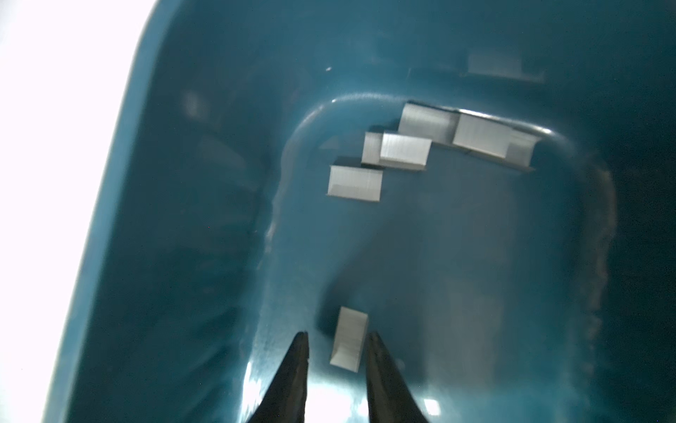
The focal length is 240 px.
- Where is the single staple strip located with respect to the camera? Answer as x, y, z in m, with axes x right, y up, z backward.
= (0.006, -0.054, -0.105)
